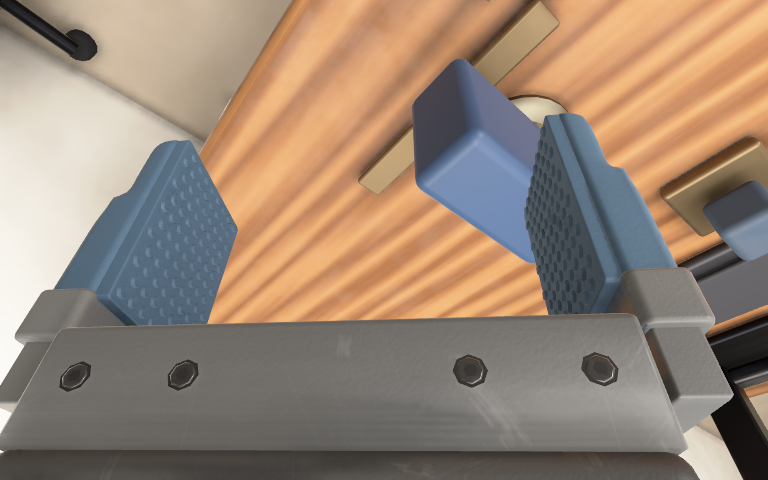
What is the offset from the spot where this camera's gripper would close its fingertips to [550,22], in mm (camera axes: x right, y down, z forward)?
(128, -144, 193)

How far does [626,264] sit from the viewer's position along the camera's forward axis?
0.256 ft

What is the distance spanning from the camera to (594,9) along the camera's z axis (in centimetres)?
32.9

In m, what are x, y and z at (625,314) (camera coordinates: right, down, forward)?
(0.036, 0.011, 0.065)

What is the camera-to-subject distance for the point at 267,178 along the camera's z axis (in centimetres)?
45.1

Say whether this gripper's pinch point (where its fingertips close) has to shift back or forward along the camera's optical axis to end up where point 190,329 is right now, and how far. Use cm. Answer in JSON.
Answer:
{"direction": "back", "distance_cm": 5.9}

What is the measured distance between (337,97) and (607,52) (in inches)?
8.91

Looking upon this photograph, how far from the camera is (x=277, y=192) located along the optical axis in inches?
18.30

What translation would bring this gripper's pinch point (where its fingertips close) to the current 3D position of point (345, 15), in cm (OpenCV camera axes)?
(-2.5, -15.6, 20.5)

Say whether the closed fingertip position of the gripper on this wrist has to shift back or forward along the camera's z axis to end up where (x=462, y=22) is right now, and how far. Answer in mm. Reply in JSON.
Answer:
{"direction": "forward", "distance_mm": 207}

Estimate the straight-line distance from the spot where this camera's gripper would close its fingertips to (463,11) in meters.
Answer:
0.26

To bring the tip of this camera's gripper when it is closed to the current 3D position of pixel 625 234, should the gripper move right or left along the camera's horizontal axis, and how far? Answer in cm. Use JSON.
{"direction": "right", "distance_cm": 5.0}

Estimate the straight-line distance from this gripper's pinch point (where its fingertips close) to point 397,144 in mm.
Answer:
282

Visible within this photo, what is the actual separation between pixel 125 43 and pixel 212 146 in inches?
36.29

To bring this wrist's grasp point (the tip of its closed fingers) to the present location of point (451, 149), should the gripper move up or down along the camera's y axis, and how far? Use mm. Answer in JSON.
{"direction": "up", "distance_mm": 29}

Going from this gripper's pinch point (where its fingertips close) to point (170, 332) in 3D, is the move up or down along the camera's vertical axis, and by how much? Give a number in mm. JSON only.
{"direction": "down", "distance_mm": 33}

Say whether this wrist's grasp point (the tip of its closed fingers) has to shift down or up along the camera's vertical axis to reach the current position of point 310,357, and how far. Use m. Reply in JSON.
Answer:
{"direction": "down", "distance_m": 0.036}

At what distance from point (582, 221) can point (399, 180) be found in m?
0.37

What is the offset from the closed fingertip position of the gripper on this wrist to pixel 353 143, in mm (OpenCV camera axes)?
(-25, -75, 288)

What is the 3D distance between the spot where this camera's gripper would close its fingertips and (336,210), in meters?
0.35
